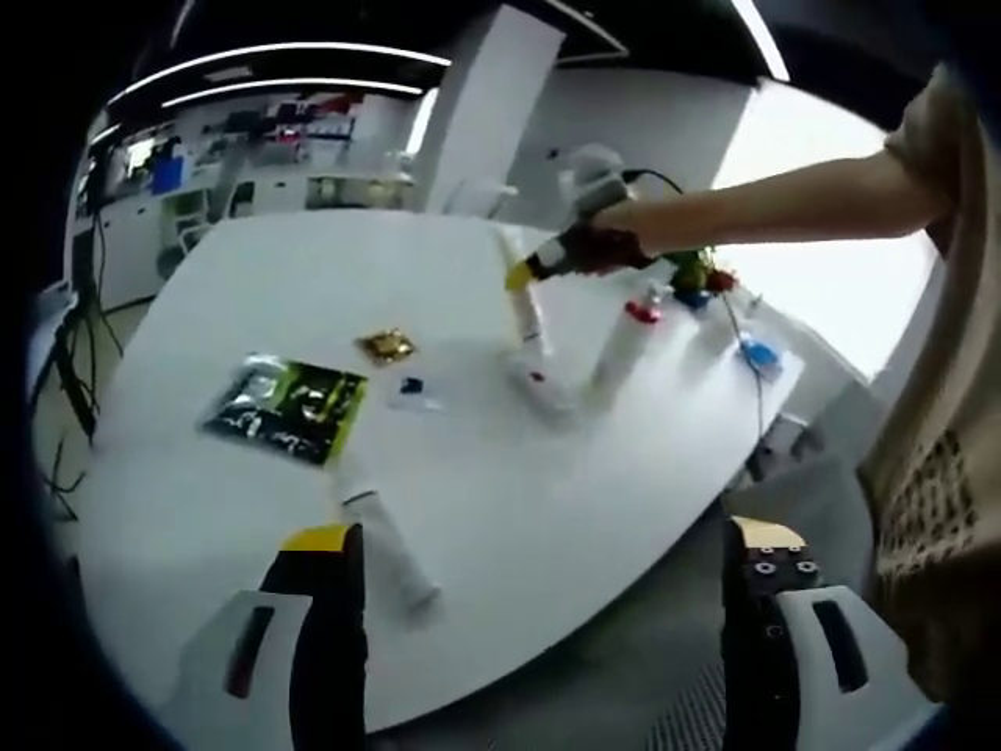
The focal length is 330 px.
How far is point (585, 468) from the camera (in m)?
0.33
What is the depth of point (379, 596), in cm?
16.8
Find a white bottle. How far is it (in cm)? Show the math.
Location: (631, 335)
Endpoints: (610, 337), (644, 353)
Size in the image = sqrt((644 - 610)**2 + (353 - 337)**2) = 38 px
Real size ~ 4.7 cm
Distance from the camera = focal length * real size / size in the image = 330 * 4.7 / 38 = 40.8 cm
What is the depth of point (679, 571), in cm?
25.3
